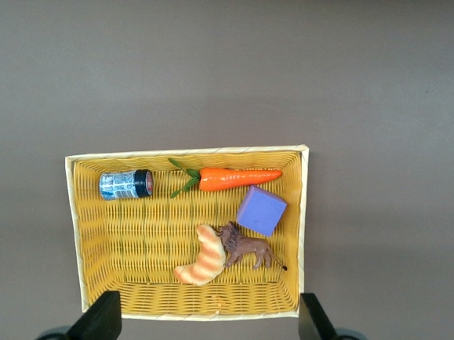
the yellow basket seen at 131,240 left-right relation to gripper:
left
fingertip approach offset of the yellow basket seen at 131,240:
15.6 inches
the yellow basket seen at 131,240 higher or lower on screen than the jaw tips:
higher
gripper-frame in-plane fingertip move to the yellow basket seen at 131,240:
left: 6.9 inches / down: 3.3 inches
